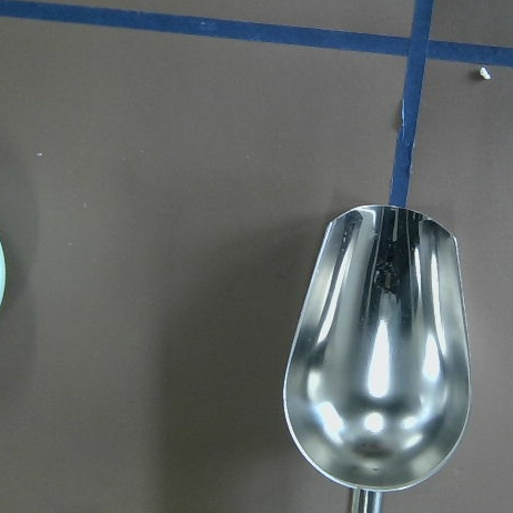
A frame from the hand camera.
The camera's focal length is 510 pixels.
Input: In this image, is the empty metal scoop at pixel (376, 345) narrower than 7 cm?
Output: no
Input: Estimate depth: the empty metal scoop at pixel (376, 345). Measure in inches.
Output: around 11.0 in
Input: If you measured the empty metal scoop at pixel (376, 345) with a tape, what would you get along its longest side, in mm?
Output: around 148 mm
